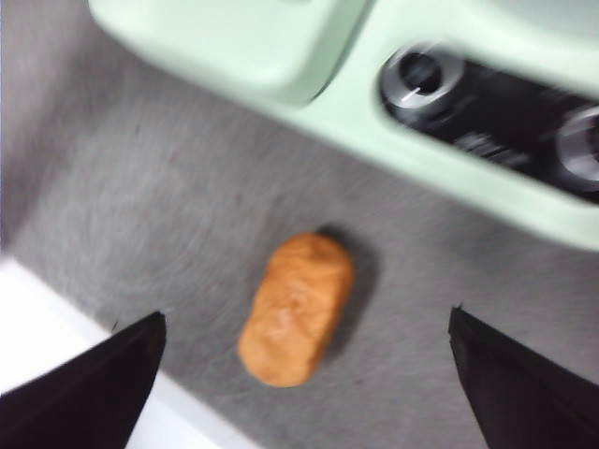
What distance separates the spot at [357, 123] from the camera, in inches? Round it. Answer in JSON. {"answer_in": 9}
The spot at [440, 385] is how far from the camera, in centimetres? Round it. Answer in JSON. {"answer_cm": 26}
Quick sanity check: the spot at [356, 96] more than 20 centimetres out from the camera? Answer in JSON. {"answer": true}
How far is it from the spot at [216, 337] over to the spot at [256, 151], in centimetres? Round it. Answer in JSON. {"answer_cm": 14}
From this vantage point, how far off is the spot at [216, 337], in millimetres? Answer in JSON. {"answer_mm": 306}
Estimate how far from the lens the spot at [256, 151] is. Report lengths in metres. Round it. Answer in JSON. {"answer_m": 0.32}
